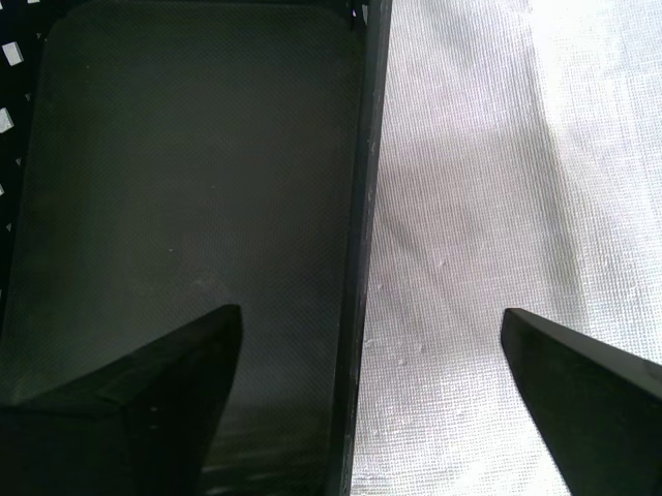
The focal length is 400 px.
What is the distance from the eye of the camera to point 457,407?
13.0 centimetres

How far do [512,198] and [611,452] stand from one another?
84 mm

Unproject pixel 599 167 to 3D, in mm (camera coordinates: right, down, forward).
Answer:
(87, -27, 131)

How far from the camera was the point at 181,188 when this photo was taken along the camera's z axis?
142 mm

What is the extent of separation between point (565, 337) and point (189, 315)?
0.372 feet

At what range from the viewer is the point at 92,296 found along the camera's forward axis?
0.142 meters

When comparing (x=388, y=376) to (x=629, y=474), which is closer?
(x=629, y=474)

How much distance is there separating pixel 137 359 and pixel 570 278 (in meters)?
0.127

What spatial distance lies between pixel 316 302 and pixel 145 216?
69 millimetres

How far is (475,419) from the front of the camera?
5.09 inches

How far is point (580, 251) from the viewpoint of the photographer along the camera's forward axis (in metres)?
0.130

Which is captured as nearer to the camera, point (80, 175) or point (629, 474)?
point (629, 474)

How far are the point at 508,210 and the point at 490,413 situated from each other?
67 mm

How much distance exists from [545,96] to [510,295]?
68mm

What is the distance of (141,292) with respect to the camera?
0.141 metres

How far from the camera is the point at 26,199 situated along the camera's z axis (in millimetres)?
146

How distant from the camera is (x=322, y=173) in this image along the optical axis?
13.8cm

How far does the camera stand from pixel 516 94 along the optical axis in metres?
0.135

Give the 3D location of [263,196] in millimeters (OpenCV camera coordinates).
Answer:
(-26, -19, 139)

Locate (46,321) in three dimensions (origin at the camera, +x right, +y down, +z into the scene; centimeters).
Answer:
(-10.5, 2.6, 14.2)

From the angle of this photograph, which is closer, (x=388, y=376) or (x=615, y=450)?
(x=615, y=450)
